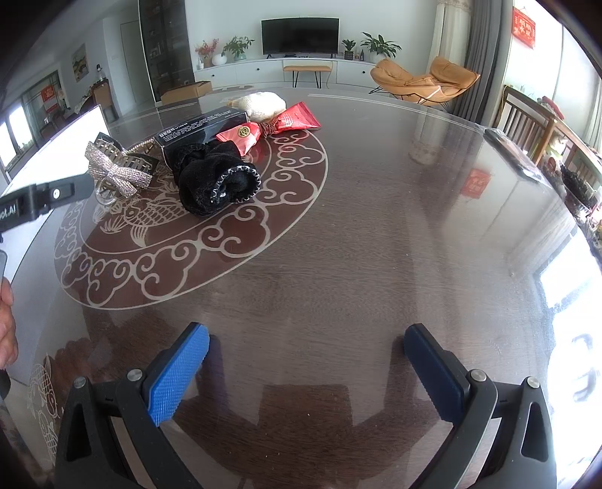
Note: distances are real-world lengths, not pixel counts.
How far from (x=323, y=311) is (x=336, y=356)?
0.03 metres

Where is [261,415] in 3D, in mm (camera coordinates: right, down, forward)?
(-20, 74, 90)

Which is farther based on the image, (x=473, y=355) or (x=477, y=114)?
(x=477, y=114)

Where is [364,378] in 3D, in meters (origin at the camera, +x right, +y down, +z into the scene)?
(0.029, 0.059, 0.101)

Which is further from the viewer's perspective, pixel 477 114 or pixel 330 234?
pixel 477 114

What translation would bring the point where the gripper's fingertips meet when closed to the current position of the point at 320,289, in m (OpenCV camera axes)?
(0.008, -0.019, 0.001)

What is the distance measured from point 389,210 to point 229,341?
0.475 ft

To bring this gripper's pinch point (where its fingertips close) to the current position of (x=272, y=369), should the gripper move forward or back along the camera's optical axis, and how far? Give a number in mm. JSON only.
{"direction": "back", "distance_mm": 25}

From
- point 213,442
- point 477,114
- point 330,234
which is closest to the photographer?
point 213,442

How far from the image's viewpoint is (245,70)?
202.2 centimetres

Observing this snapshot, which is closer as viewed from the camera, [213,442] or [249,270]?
[213,442]

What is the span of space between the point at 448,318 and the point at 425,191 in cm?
12.3

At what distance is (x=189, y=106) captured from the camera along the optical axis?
0.38 meters

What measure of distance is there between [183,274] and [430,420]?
16.9 centimetres

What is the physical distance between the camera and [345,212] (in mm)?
167

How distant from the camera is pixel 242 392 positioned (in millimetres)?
97

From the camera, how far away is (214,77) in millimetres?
2104

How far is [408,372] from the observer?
100mm

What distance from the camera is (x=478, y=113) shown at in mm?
1439

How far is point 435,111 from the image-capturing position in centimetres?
36.8

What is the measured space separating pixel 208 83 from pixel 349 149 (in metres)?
3.03

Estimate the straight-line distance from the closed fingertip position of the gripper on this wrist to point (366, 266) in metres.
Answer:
0.05

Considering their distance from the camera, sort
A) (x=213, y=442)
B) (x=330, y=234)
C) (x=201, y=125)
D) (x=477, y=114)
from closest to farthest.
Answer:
(x=213, y=442)
(x=330, y=234)
(x=201, y=125)
(x=477, y=114)

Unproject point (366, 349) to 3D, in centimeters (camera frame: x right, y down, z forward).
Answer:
(3.2, 4.7, 11.0)

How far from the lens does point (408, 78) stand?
1426mm

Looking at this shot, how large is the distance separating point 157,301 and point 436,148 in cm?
34.4

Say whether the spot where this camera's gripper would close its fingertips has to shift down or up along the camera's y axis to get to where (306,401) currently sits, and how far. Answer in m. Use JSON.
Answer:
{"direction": "down", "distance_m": 0.031}
